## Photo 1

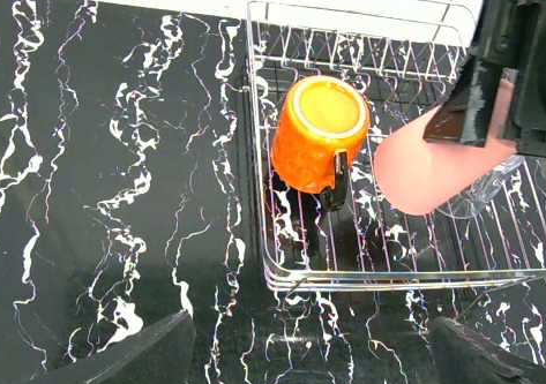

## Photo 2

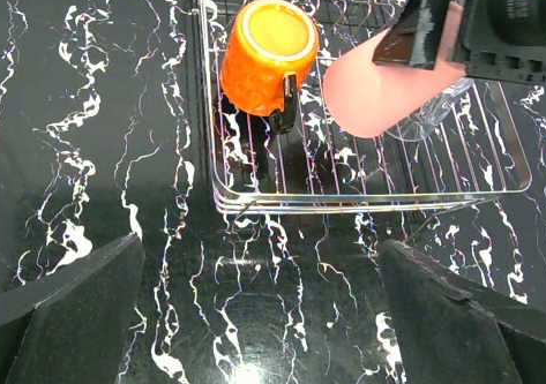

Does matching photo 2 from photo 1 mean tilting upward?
no

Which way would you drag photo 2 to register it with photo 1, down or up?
down

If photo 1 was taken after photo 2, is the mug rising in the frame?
no

